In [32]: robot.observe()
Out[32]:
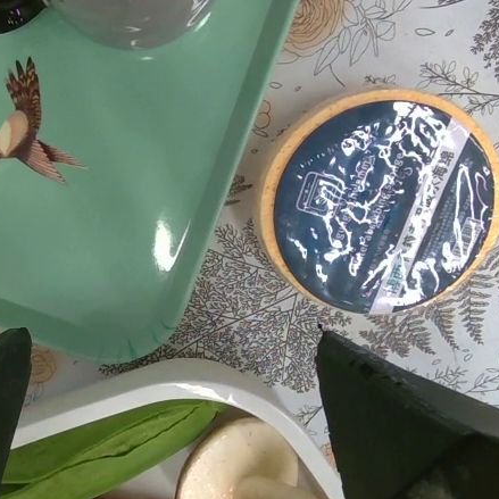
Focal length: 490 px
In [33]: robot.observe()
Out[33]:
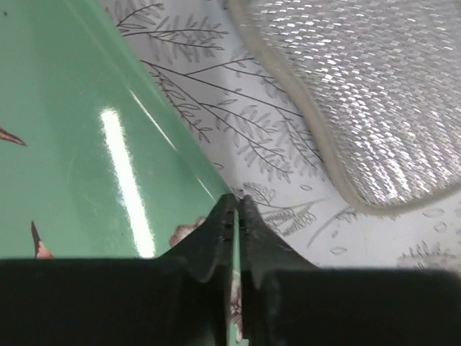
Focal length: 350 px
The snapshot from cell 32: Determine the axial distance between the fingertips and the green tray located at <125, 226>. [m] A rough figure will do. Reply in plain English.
Looking down the gripper's axis, the fingertips are behind the green tray located at <125, 226> by 0.11 m.
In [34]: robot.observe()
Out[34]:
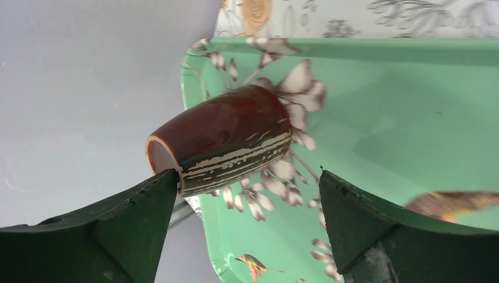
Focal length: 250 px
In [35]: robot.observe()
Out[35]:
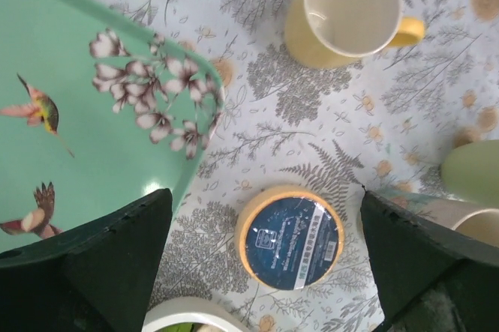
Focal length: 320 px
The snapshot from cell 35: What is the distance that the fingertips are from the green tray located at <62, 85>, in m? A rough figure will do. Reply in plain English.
The gap from the gripper tips to the green tray located at <62, 85> is around 0.25 m.
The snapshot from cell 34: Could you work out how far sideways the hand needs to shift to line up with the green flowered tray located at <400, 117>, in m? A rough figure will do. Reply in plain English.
With respect to the gripper tips, the lateral displacement of the green flowered tray located at <400, 117> is 0.08 m to the right.
